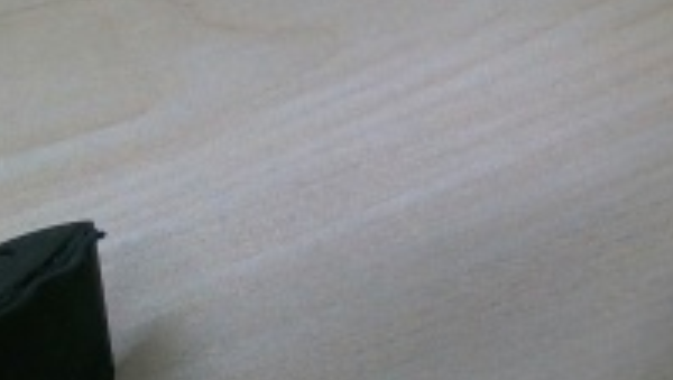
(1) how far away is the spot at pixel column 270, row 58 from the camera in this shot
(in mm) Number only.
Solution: 125
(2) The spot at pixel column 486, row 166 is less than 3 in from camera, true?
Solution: no
